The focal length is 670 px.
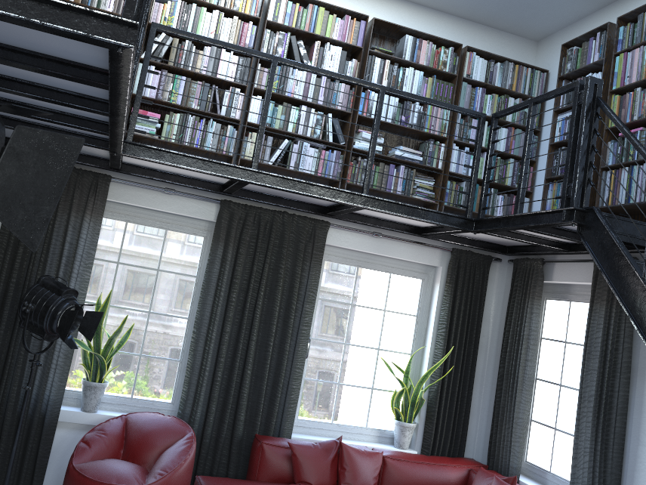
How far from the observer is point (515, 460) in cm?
549

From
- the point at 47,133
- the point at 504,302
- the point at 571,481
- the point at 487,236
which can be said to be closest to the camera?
the point at 47,133

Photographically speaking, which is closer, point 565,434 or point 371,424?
point 565,434

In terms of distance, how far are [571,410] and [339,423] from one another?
6.18 feet

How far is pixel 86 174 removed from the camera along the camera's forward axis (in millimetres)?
5026

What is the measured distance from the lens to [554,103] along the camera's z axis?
5.48 meters

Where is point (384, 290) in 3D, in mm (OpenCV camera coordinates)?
(548, 425, 6007)

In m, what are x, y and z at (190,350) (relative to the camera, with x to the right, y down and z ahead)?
(-1.04, 0.85, 5.29)

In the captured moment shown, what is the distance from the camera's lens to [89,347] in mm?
5066

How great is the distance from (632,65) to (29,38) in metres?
4.01

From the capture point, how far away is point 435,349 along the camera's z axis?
5.93m

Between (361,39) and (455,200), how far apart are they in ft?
5.22

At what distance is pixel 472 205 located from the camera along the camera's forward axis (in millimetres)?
5083

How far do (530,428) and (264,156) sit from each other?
3168 millimetres

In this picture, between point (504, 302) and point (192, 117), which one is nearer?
point (192, 117)

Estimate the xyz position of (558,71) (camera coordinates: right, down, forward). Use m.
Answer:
(2.13, -1.55, 6.01)

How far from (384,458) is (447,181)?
234 centimetres

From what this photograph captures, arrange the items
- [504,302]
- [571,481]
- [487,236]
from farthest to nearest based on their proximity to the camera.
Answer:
[504,302] > [487,236] > [571,481]

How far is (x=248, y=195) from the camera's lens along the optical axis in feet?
17.9

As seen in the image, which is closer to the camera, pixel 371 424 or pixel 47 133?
pixel 47 133

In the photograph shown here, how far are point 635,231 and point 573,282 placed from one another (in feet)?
4.46

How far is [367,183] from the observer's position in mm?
4825

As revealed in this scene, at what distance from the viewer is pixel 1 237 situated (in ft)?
15.9
